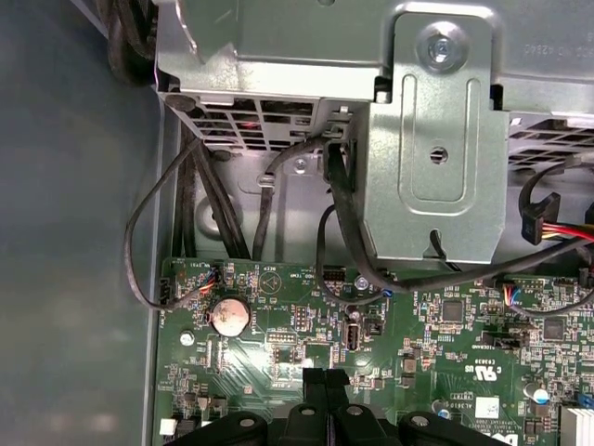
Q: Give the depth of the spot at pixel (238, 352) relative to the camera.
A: 20.2 cm
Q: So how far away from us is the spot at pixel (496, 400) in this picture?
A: 20.4 cm
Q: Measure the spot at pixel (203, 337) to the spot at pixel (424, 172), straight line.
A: 14.6 cm
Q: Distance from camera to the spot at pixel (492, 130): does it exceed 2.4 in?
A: Yes
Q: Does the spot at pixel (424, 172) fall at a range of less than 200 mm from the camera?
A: Yes
